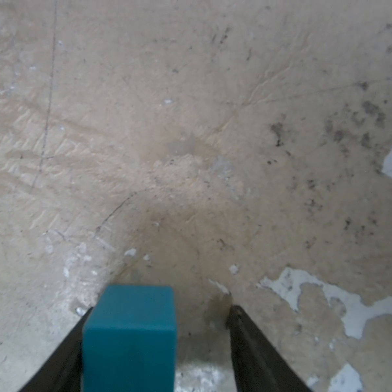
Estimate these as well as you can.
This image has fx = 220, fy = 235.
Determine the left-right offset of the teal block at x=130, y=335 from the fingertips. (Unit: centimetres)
left by 1.0 centimetres

